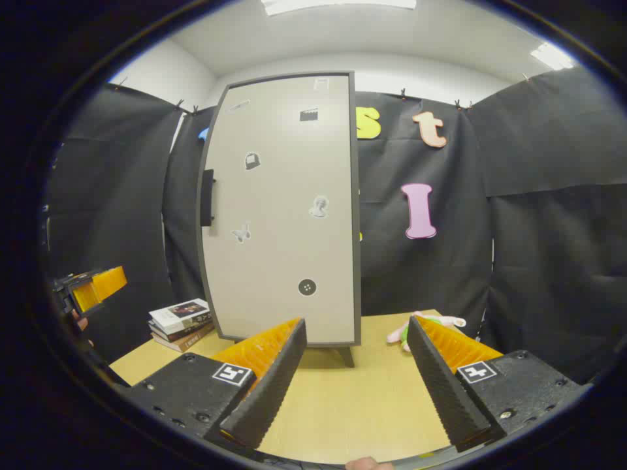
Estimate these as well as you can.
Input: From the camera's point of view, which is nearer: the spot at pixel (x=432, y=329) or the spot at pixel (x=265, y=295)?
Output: spot at pixel (x=432, y=329)
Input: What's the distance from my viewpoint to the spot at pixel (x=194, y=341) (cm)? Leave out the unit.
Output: 61.7
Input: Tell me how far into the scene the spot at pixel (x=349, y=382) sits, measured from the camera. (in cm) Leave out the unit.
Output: 45.5
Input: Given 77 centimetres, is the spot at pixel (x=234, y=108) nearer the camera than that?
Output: yep
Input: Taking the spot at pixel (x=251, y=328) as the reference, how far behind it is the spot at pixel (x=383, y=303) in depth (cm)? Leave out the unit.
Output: 50.8
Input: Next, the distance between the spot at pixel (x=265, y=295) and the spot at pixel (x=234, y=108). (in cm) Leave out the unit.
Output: 59.3
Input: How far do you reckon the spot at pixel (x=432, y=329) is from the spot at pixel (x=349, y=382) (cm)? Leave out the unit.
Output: 53.8
